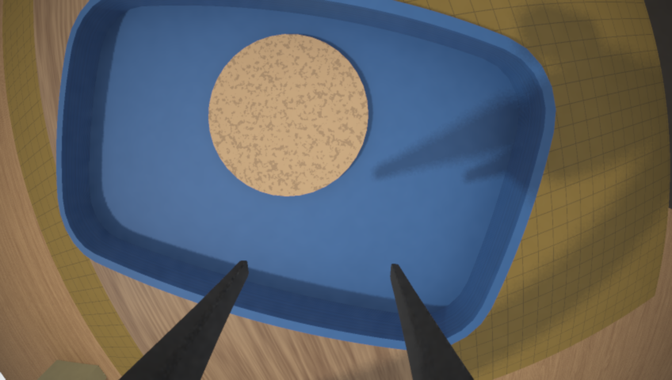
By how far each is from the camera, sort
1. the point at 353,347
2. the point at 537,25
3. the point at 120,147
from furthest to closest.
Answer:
the point at 353,347
the point at 120,147
the point at 537,25

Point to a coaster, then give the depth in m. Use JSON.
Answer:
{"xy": [288, 115], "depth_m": 0.155}

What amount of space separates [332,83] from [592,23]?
0.18 m

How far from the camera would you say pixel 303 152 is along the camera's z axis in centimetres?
15.9

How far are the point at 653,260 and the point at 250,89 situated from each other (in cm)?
35.0

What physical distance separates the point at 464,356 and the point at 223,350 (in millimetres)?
181

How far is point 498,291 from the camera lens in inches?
5.80

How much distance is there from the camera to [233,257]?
0.18 m

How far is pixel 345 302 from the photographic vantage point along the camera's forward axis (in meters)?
0.18

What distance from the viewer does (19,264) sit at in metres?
1.08

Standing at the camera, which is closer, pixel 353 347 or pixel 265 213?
pixel 265 213

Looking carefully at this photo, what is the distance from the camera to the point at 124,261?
0.16 meters

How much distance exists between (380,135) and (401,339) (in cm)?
11.3

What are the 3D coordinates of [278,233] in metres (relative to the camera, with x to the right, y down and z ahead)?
(-0.033, 0.025, 0.175)

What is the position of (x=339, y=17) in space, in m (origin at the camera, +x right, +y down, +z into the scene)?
(0.002, -0.087, 0.140)

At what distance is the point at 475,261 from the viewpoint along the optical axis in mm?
173

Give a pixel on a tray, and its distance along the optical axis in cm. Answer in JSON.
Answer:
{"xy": [337, 239], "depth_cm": 17.4}

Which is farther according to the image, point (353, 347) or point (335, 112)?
point (353, 347)

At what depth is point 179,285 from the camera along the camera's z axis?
160 millimetres
